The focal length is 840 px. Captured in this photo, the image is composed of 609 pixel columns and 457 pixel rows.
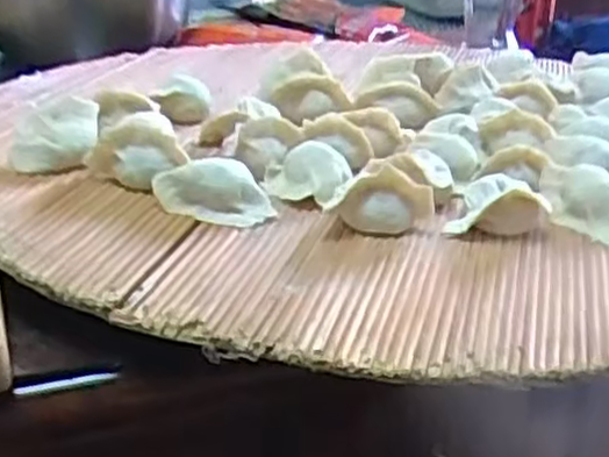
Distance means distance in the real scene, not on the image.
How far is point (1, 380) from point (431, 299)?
21.2cm

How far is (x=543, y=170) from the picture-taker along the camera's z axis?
54.4 cm

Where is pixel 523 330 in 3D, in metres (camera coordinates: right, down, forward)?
(0.114, 0.053, 0.422)

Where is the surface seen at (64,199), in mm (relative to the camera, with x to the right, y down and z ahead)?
(-139, -16, 511)

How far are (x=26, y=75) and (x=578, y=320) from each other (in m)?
0.500

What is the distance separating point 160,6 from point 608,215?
61.3 cm

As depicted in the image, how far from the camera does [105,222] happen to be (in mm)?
486

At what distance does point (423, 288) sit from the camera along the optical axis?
443 mm

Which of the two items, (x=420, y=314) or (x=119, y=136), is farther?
(x=119, y=136)

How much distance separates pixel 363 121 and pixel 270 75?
12.9 cm

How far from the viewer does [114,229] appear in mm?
478

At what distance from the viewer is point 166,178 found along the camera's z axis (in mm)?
505

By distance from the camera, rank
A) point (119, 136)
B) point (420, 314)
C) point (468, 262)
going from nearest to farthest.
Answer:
point (420, 314)
point (468, 262)
point (119, 136)

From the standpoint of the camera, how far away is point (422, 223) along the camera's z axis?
50.3 cm

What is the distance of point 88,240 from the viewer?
464 mm

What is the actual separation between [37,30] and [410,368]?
752mm

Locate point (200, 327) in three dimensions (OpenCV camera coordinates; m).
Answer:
(-0.049, 0.048, 0.402)

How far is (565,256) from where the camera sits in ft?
1.622

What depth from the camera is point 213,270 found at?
0.446 metres

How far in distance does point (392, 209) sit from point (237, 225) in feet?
0.298

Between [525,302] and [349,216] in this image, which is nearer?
[525,302]

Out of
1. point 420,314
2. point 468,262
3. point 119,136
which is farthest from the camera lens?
point 119,136

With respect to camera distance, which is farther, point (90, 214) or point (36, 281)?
point (90, 214)
